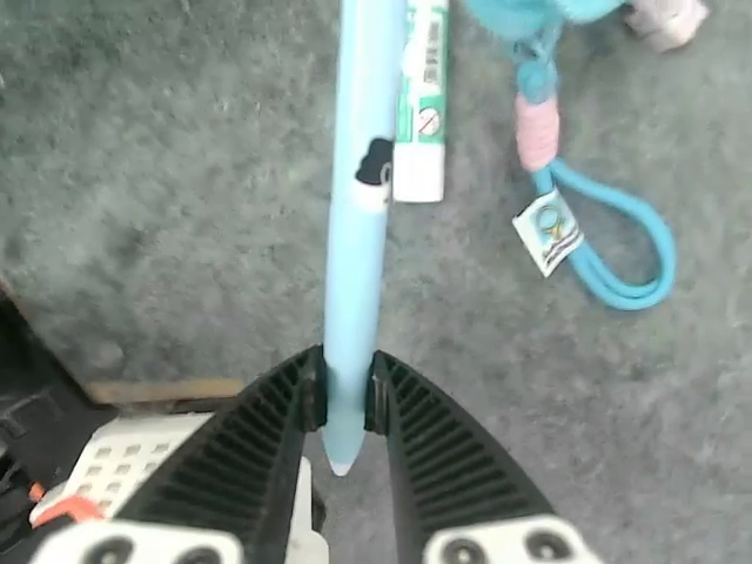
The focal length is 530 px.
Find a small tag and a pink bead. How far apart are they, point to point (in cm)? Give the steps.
Small tag: at (549, 229), depth ~ 22.7 cm
Pink bead: at (535, 128), depth ~ 20.5 cm
Gap across the image ~ 3.9 cm
Depth gap = 22.7 - 20.5 = 2.2 cm
Straight-line distance = sqrt(gap across the image**2 + depth gap**2) = sqrt(3.9**2 + 2.2**2) = 4.5 cm
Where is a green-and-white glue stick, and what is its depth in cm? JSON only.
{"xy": [423, 99], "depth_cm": 20.0}
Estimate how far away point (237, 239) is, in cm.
21.1
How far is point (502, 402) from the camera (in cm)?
24.2
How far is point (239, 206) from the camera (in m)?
0.209
